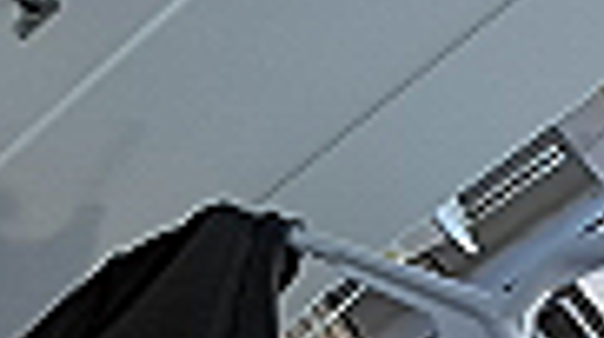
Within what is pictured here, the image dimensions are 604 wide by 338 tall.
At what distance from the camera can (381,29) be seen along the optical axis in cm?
50.5

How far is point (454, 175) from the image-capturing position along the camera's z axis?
1.549ft

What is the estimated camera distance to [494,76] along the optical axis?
0.471 m

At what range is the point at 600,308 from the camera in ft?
11.096

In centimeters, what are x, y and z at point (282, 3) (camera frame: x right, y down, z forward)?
(-1.5, -14.2, 53.4)

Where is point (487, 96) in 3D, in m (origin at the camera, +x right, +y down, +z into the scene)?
(0.151, -0.059, 0.471)

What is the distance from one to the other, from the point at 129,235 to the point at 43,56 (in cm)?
18.9

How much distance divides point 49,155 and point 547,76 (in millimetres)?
447

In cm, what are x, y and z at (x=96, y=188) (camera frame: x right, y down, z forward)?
(-18.2, 1.9, 57.0)

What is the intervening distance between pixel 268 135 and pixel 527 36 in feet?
0.756

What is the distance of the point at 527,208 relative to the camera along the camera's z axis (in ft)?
10.603

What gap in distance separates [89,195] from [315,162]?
0.700ft

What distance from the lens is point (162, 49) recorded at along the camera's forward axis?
0.564 metres

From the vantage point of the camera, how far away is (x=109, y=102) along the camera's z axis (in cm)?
57.5

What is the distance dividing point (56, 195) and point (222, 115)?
174mm

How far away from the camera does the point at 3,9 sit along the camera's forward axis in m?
0.622

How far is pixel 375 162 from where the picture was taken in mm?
493
